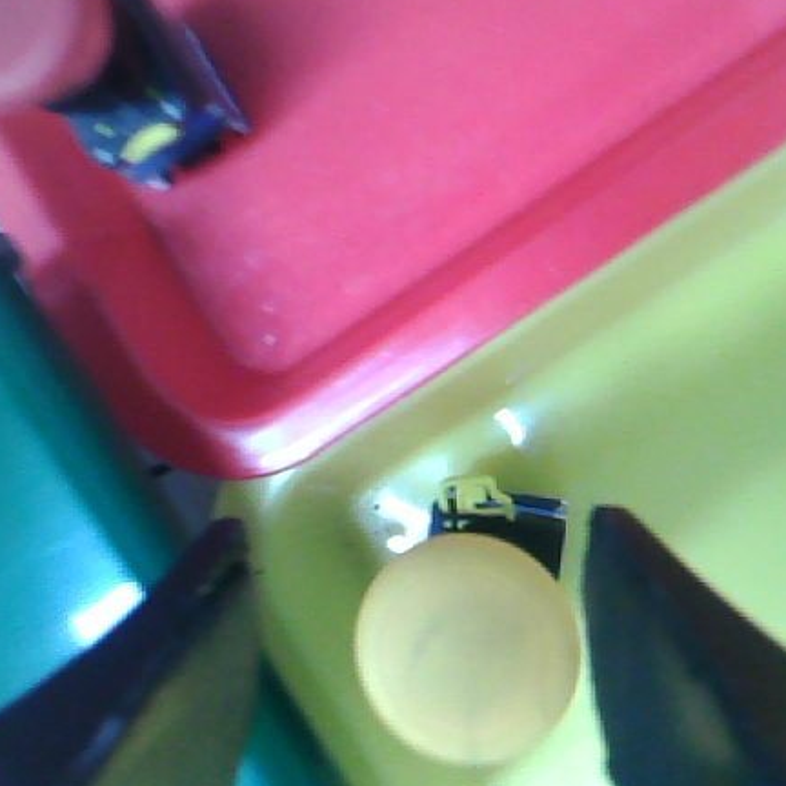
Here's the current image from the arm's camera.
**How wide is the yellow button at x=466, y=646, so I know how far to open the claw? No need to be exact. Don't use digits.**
Four centimetres

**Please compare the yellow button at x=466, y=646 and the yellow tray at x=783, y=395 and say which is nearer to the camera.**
The yellow button

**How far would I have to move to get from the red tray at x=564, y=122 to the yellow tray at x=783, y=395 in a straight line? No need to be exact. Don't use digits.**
Eight centimetres

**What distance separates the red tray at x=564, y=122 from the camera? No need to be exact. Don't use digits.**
Twenty-two centimetres

